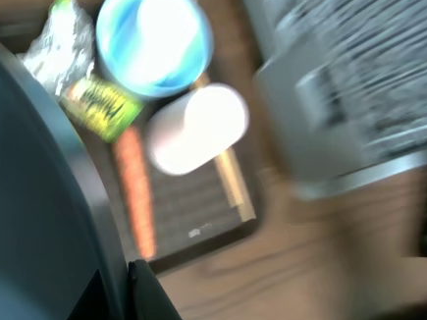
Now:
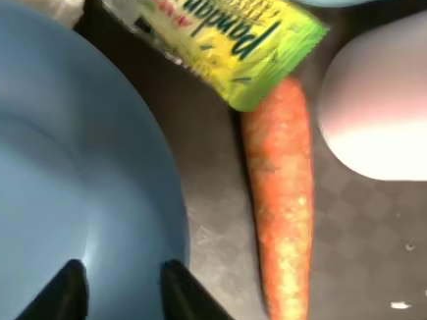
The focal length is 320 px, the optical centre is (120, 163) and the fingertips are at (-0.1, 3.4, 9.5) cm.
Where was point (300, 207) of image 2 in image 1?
[141, 183]
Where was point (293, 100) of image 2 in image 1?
[132, 135]
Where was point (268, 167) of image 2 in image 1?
[125, 165]
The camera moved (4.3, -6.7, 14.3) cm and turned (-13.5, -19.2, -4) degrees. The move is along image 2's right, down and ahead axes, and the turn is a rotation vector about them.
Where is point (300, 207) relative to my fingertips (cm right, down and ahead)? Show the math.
Same point in image 1: (141, 183)
Lens distortion: small
Without the rotation = (141, 183) rotated by (13.5, 19.2, 4) degrees = (258, 110)
Shift in y = 110 - 207 = -97 px
Pixels from centre = 110 - 163 = -53 px
Depth = (focal length · move down - pixels from centre · move ahead) / shift = (320 · (-6.7) - (-53) · 14.3) / (-97) = (-2144 - (-757.9)) / (-97) = -1386.1 / (-97) = 14.3 cm
Right of the camera = (x - centre x) · depth / focal length = (300 - 120) · 14.3 / 320 = 8.0 cm
Down from the camera = (y - centre y) · depth / focal length = (207 - 163) · 14.3 / 320 = 2.0 cm
From the fingertips = (right, down, depth) - fingertips = (8.0, 2.0, 14.3) - (-0.1, 3.4, 9.5) = (8.1, -1.4, 4.8) cm
If I closed now, would that point be between the fingertips? no
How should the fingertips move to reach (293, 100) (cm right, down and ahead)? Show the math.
Same point in image 1: (132, 135)
Lens distortion: small
Without the rotation = (132, 135) rotated by (13.5, 19.2, 4) degrees = (254, 55)
Shift in y = 55 - 100 = -45 px
Pixels from centre = 55 - 163 = -108 px
Depth = (focal length · move down - pixels from centre · move ahead) / shift = (320 · (-6.7) - (-108) · 14.3) / (-45) = (-2144 - (-1544.4)) / (-45) = -599.6 / (-45) = 13.3 cm
Right of the camera = (x - centre x) · depth / focal length = (293 - 120) · 13.3 / 320 = 7.2 cm
Down from the camera = (y - centre y) · depth / focal length = (100 - 163) · 13.3 / 320 = -2.6 cm
From the fingertips = (right, down, depth) - fingertips = (7.2, -2.6, 13.3) - (-0.1, 3.4, 9.5) = (7.3, -6.0, 3.8) cm
If I closed now, would that point be between the fingertips? no
